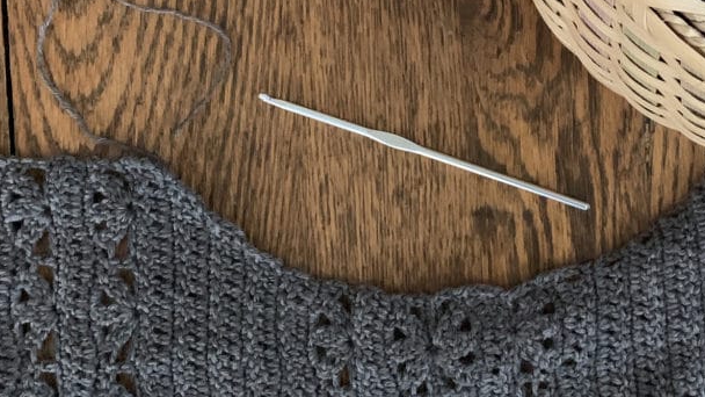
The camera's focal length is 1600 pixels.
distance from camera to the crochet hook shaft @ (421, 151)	707 mm
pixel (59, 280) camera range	701 mm
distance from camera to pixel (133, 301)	703 mm
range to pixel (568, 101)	721 mm
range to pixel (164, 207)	707 mm
